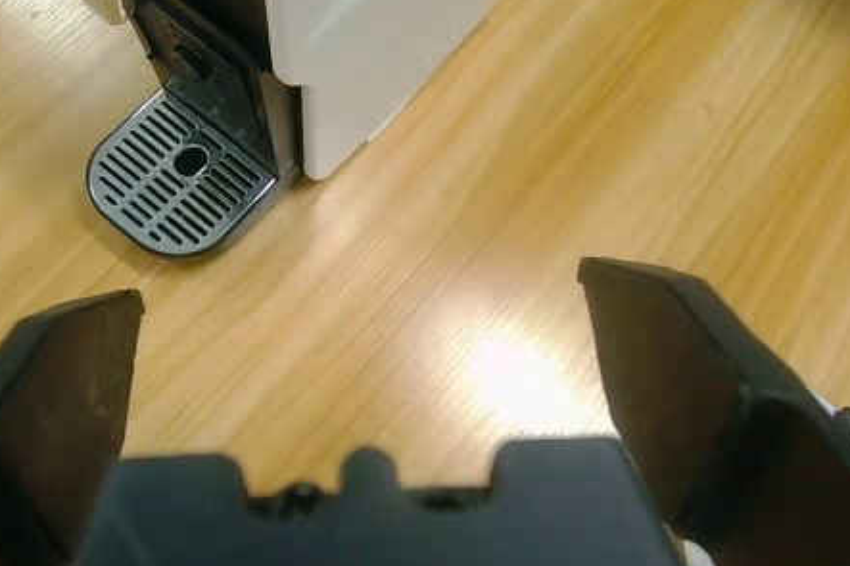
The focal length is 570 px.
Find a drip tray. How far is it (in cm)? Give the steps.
Position in the image: (175, 183)
Endpoints: (114, 131), (230, 231)
Size in pixels = sqrt((230 - 114)^2 + (231 - 131)^2) = 153 px
Real size: about 8.4 cm
Distance from the camera = focal length * real size / size in pixels = 570 * 8.4 / 153 = 31.3 cm
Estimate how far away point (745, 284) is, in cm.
34.9
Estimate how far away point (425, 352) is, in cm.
32.2
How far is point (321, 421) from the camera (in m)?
0.309
